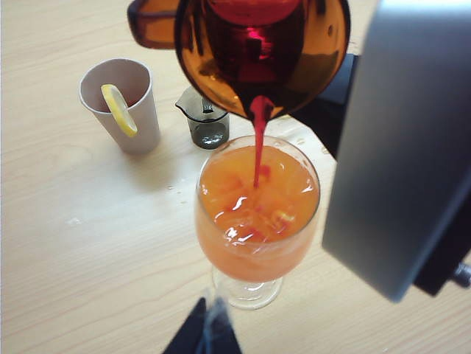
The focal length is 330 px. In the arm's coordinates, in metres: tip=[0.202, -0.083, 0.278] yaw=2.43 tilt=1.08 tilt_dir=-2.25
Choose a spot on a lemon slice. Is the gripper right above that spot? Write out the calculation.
Lemon slice: at (118, 109)
Spot straight below the gripper: below the picture
Offset right in the picture ~ -0.109 m
Offset up in the picture ~ 0.194 m
Picture right, in the arm's axes = (cos(yaw), sin(yaw)) = (cos(2.43), sin(2.43)) = (-0.757, 0.653)
Picture up, in the arm's axes = (-sin(yaw), cos(yaw)) = (-0.653, -0.757)
Move = offset right * picture right + offset up * picture up = -0.109 * (-0.757, 0.653) + 0.194 * (-0.653, -0.757) = (-0.044, -0.218) m
Goal = tip + move = (0.202, -0.083) + (-0.044, -0.218) = (0.158, -0.301) m
Length of the move = sqrt((-0.044)**2 + (-0.218)**2) = 0.222 m
Lined up (within 0.02 m)? 0.222 >= 0.02, so no
